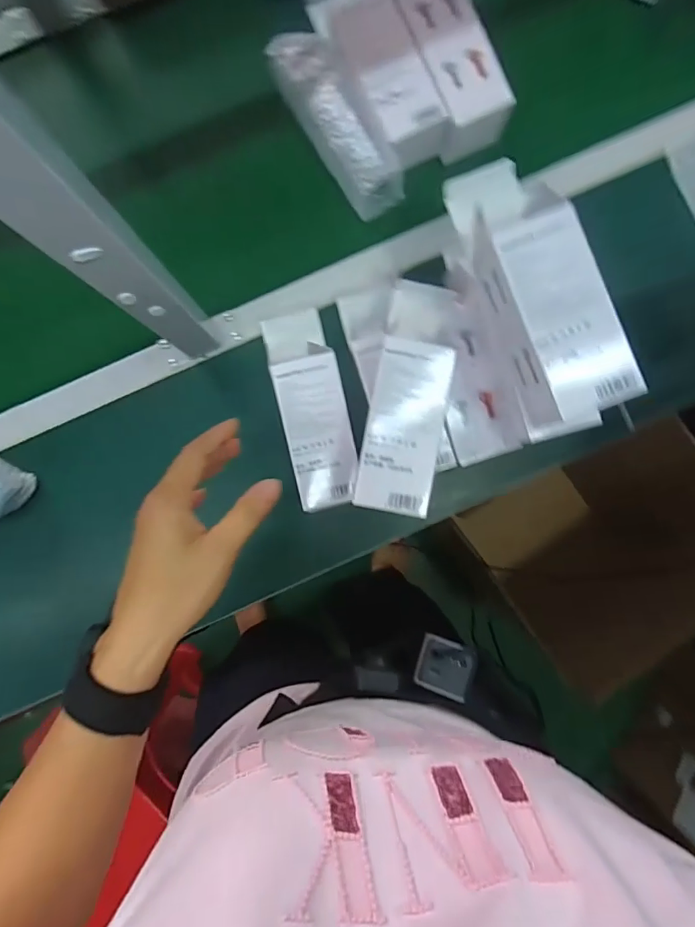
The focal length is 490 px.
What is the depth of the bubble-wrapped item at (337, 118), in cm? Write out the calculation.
Edge pixels: (283, 34), (387, 211)
Real size ≈ 23.5 cm
Apparent size = √((387 − 283)² + (211 − 34)²) = 205 px
Distance from the camera = focal length × real size ÷ apparent size = 490 × 23.5 ÷ 205 = 56.2 cm
